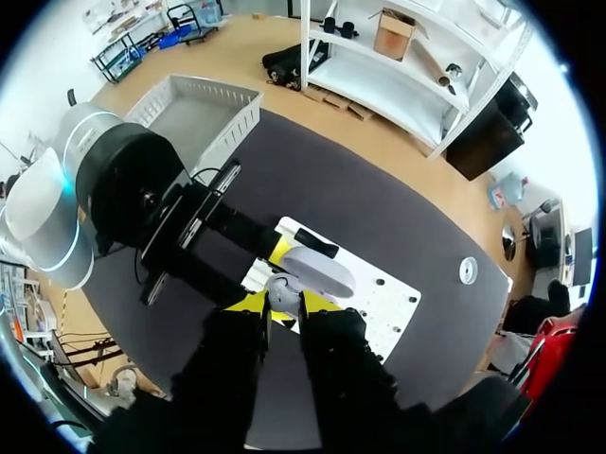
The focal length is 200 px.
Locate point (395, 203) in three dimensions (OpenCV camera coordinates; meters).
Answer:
(0.197, -0.032, 0.344)

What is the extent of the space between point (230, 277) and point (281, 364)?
0.176m

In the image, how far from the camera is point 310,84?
134.2 cm

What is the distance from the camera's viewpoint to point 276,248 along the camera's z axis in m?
0.133

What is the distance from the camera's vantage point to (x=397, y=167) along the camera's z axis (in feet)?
3.915

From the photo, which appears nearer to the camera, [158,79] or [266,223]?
[266,223]

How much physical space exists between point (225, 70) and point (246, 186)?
190.7cm

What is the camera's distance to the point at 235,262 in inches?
12.59

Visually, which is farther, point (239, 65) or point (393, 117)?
point (239, 65)

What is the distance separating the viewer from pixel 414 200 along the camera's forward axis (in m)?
0.347

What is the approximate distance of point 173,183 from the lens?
0.387ft

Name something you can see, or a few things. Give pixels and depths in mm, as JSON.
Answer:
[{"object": "lid", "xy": [321, 271], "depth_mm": 109}]

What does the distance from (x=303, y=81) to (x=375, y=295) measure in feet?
5.089

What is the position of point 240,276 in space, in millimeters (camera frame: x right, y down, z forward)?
(-83, 92, 314)

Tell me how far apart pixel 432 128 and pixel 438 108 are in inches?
13.59

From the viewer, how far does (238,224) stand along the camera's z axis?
137mm

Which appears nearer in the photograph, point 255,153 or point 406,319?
point 406,319

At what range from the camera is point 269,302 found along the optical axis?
10.8cm
